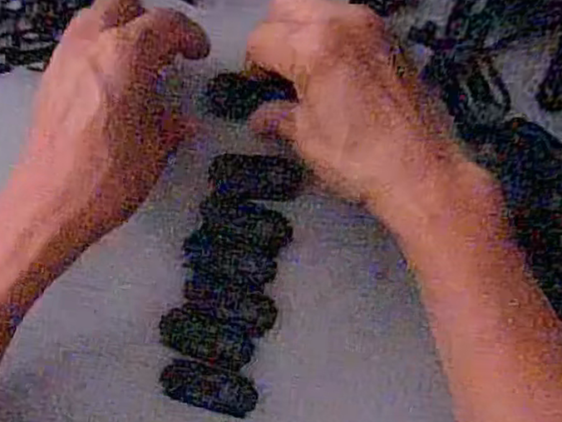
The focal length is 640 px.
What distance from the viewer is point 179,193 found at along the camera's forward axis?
33.7 cm

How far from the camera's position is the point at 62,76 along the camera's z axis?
281 mm

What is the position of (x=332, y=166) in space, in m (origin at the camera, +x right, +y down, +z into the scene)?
(0.023, -0.019, 0.309)

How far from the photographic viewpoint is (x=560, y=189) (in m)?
0.41

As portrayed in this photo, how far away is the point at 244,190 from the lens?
0.35m

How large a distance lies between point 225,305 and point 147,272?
46 mm

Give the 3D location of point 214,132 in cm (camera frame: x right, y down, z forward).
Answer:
(-3.5, -3.9, 34.2)

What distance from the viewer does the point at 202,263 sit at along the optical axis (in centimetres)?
33.9

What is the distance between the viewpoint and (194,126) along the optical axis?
1.102 ft

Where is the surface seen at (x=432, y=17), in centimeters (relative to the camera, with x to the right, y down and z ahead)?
(8.7, -11.0, 41.8)

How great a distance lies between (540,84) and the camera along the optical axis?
0.42 meters

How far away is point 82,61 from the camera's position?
0.28 meters

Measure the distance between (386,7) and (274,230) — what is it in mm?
153

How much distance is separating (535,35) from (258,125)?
181 mm

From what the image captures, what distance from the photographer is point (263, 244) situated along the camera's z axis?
348mm
